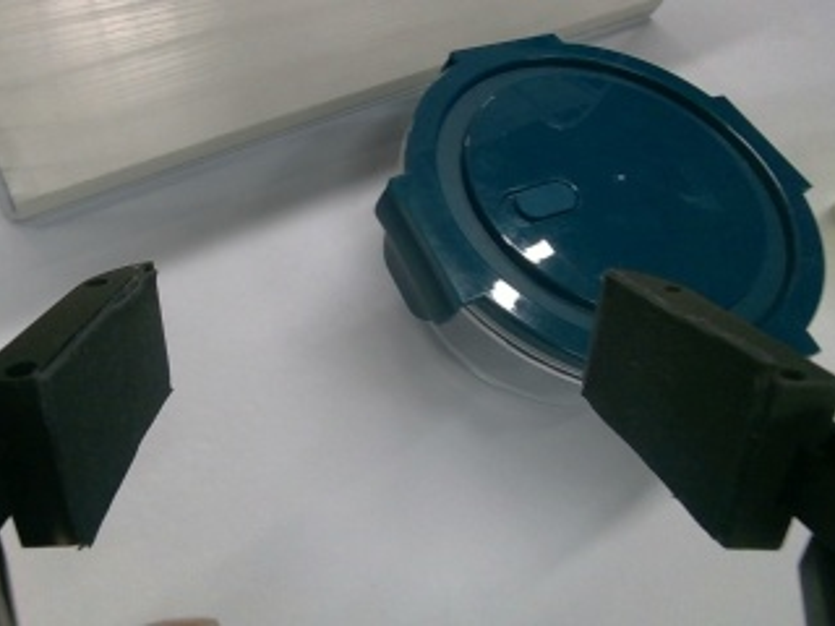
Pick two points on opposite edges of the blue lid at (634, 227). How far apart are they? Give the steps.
Actual size ≈ 14.3 cm
Endpoints: (407, 143), (818, 295)
Size in the image = √((818 - 407)² + (295 - 143)²) = 438 px
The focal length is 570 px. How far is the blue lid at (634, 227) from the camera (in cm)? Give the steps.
Depth = focal length × actual size / size in the image = 570 × 14.3 / 438 = 18.6 cm
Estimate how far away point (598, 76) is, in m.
0.224
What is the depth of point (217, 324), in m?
0.226
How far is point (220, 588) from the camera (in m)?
0.181
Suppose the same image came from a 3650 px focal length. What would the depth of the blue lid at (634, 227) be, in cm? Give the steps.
Depth = focal length × actual size / size in the image = 3650 × 14.3 / 438 = 119.2 cm
